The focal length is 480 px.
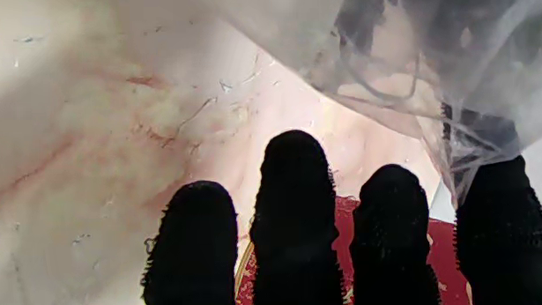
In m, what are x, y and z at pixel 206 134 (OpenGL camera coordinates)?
(-0.026, 0.008, -0.221)

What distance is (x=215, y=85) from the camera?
8.61 inches

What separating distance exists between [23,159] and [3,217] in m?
0.02

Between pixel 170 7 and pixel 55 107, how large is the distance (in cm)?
5.5

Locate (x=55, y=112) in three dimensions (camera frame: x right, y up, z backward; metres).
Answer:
(-0.062, 0.012, -0.165)

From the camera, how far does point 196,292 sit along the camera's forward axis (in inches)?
4.38

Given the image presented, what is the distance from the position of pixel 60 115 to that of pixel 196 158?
0.208ft

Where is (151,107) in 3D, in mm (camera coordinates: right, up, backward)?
(-42, 17, -193)

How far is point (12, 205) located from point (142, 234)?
0.05 meters

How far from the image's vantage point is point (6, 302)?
16.7cm

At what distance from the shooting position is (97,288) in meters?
0.19

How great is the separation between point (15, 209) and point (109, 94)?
44mm

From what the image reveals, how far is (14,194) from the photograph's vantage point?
161 millimetres

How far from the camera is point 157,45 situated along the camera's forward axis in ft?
0.62

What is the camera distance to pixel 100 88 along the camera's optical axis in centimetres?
17.6

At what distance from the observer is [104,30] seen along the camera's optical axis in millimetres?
172

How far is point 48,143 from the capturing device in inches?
6.51
